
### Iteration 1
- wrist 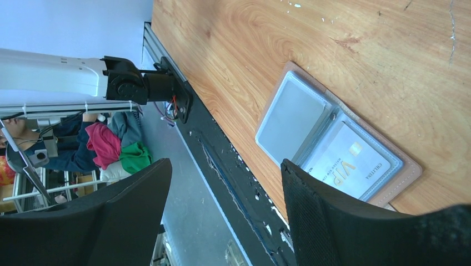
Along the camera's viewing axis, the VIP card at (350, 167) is 202 mm out.
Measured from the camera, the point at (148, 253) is 110 mm away.

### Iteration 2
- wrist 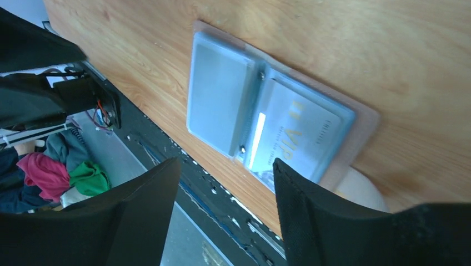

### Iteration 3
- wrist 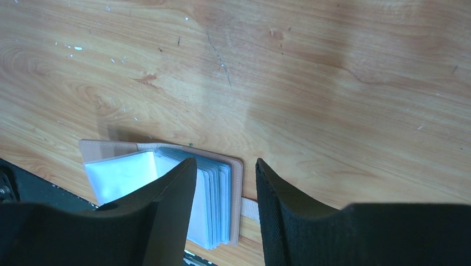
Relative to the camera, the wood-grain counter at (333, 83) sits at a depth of 150 mm.
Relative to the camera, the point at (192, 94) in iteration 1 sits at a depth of 486 mm.

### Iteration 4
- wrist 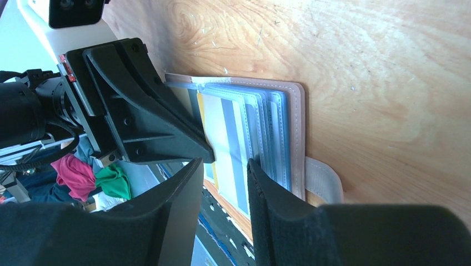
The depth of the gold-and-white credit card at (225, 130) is 165 mm.
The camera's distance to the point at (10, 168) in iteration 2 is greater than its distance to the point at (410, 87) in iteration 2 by 966 mm.
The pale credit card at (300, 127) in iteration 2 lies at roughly 153 mm from the camera.
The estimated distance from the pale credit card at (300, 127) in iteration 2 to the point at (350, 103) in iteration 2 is 32 mm.
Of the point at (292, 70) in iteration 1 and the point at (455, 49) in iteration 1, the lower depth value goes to the point at (455, 49) in iteration 1.
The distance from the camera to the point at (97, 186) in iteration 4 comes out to 829 mm.
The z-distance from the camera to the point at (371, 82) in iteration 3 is 142 mm.
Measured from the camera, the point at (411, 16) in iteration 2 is 104 mm away.
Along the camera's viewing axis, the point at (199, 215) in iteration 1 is 515 mm out.
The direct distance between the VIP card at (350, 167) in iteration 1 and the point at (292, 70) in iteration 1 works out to 118 mm.
